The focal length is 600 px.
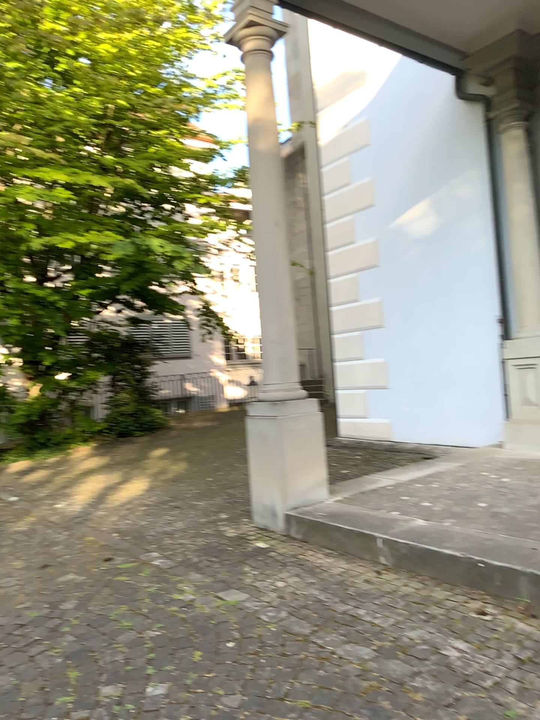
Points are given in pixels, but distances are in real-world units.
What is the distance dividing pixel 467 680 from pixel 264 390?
2.54 meters

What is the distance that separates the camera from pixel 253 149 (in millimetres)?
4516

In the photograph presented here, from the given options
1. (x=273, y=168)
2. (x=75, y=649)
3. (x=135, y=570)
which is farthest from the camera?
(x=273, y=168)

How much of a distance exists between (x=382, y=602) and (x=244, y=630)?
68 cm

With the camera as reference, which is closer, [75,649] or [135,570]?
[75,649]

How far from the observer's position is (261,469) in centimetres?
430

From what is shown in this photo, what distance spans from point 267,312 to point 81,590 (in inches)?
87.9

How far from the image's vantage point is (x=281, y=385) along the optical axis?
4398 millimetres

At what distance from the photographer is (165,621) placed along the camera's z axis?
2.88 metres

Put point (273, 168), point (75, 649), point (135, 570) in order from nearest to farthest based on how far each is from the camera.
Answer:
point (75, 649)
point (135, 570)
point (273, 168)

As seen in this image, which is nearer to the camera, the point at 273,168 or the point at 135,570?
the point at 135,570

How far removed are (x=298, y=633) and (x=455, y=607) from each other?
739 mm

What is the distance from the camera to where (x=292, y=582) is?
3.24 m

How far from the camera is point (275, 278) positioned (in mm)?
4441

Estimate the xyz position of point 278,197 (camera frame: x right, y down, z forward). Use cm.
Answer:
(7, -116, 448)

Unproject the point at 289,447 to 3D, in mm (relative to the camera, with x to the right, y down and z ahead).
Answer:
(149, 680, 4277)

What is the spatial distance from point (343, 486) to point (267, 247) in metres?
1.95

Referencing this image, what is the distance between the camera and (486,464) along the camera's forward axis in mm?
4980

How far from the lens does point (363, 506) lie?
13.3 feet

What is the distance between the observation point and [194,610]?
298 cm

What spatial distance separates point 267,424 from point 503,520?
5.41 feet

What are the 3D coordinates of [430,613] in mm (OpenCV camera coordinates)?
(731, 1182, 2709)
